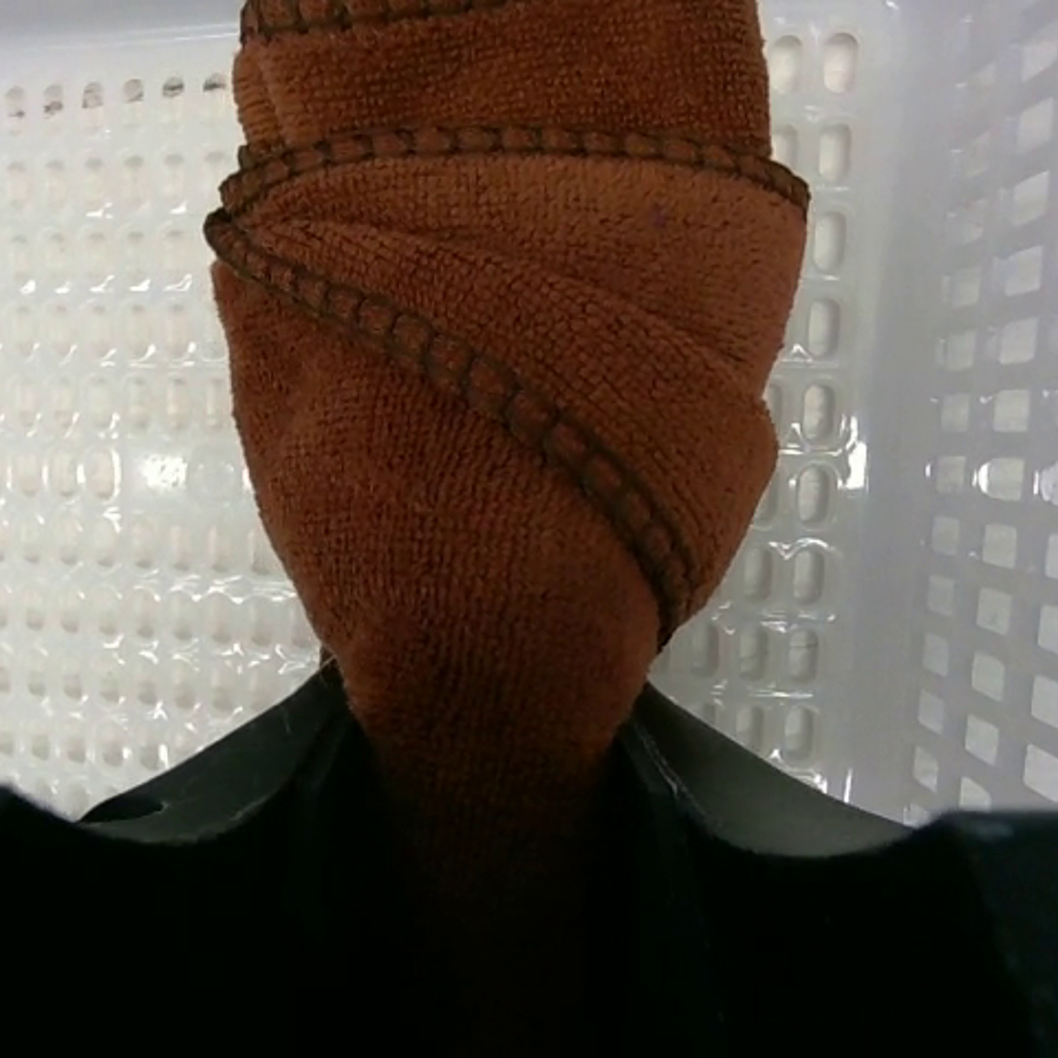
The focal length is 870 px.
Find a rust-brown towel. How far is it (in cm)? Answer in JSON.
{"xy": [508, 225], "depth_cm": 9.2}
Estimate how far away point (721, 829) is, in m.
0.06
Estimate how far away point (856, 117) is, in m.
0.16
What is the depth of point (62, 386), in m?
0.19
